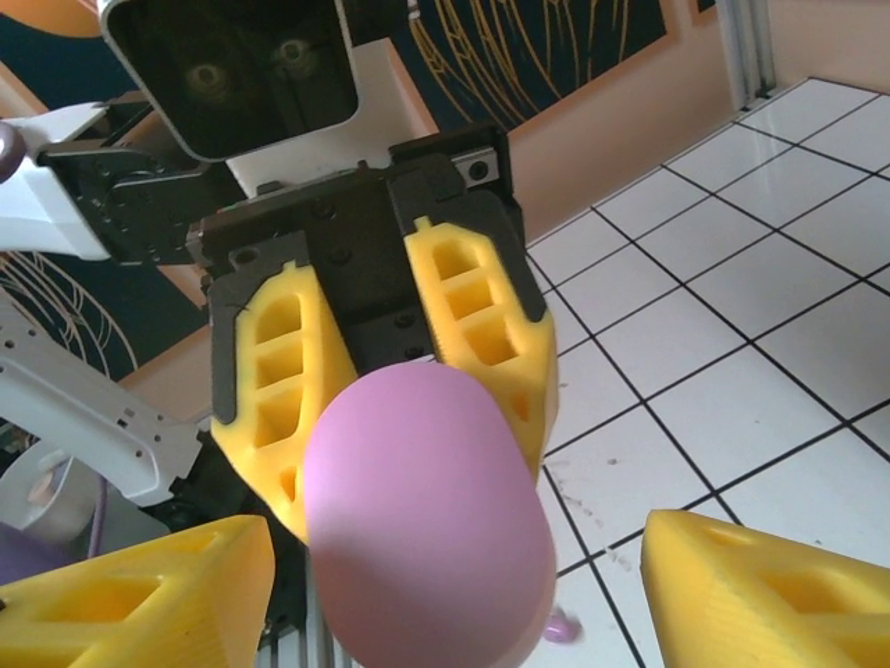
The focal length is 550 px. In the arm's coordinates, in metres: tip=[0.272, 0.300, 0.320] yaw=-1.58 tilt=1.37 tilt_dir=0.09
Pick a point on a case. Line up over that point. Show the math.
Case: at (417, 515)
Going straight down, the gripper lands at: (456, 542)
Gap right in the image ≈ -0.002 m
Gap up in the image ≈ 0.000 m
Image right, in the arm's axes = (cos(yaw), sin(yaw)) = (cos(-1.58), sin(-1.58)) = (-0.009, -1.000)
Image up, in the arm's axes = (-sin(yaw), cos(yaw)) = (1.000, -0.009)
Move = gap right · image right + gap up · image up = -0.002 · (-0.009, -1.000) + 0.000 · (1.000, -0.009) = (0.000, 0.002) m
Target = tip + move = (0.272, 0.300) + (0.000, 0.002) = (0.272, 0.302) m
Length of the move = √(0.000² + 0.002²) = 0.002 m
Lined up before moving (within 0.02 m)? 0.002 < 0.02, so yes
